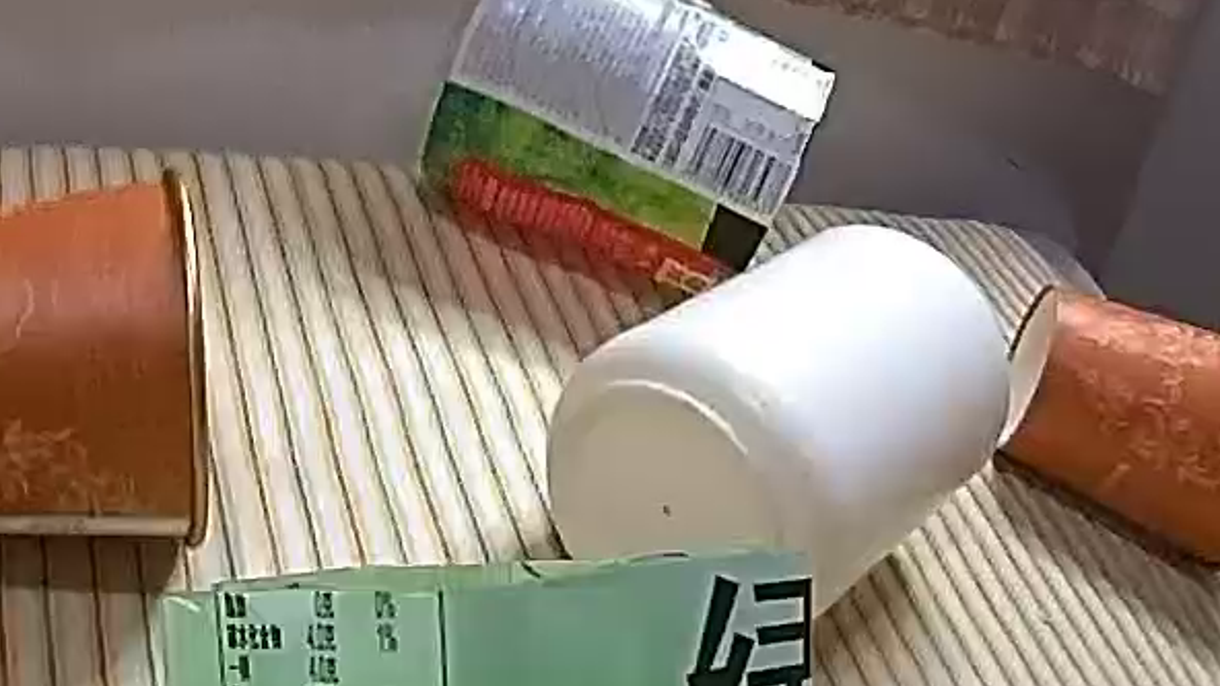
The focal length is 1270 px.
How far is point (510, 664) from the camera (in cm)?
9.0
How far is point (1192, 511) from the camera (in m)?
0.336
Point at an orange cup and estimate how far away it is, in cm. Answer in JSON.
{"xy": [7, 367], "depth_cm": 20.3}
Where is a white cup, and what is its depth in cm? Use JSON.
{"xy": [843, 386], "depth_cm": 24.5}
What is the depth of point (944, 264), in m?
0.285
